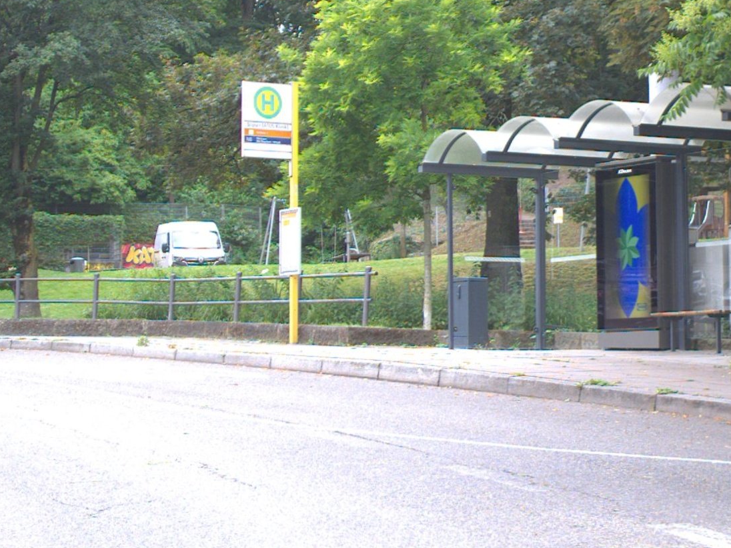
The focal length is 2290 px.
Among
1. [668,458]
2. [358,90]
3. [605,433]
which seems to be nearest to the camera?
[668,458]

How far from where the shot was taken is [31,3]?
3713 centimetres

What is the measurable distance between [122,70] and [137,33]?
2.26 feet

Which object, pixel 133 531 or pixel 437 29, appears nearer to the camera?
pixel 133 531

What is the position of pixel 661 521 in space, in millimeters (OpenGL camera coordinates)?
(1558, -1288, -11982)

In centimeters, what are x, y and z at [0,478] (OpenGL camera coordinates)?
(-225, -125, -1415)

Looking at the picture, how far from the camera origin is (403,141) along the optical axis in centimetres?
3262

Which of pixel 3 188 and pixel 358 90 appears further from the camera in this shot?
pixel 3 188

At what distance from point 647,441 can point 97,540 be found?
621 cm

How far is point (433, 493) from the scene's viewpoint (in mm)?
13381

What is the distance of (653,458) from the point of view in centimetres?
1537

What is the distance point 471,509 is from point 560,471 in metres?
2.19

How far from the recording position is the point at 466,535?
37.6 feet

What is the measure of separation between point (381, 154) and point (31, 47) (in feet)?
22.0

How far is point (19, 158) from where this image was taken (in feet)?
127

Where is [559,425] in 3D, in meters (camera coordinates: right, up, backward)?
(1.52, -1.18, -17.91)

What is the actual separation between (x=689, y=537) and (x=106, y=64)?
2725 cm

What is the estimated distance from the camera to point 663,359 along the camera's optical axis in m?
24.1

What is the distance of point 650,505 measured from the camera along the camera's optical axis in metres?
12.7

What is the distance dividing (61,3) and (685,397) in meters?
20.3

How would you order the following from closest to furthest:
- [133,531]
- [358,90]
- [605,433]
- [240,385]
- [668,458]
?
[133,531]
[668,458]
[605,433]
[240,385]
[358,90]

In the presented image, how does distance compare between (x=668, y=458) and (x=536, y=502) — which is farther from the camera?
(x=668, y=458)

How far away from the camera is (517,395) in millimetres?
20901
